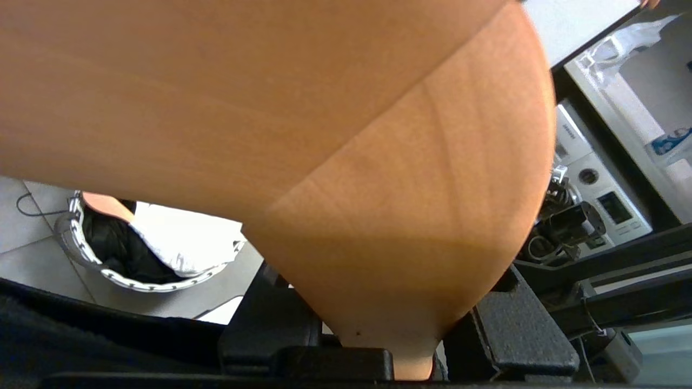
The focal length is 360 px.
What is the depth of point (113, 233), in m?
0.752
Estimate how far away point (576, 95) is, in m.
1.371
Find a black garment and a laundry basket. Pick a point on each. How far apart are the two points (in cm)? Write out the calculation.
Black garment: at (123, 253), depth ≈ 75.1 cm
Laundry basket: at (68, 233), depth ≈ 69.5 cm
Gap across the image ≈ 8.8 cm
Depth gap = 75.1 - 69.5 = 5.6 cm
Straight-line distance = √(gap across the image² + depth gap²) = √(8.8² + 5.6²) = 10.4 cm
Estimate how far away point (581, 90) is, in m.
1.354
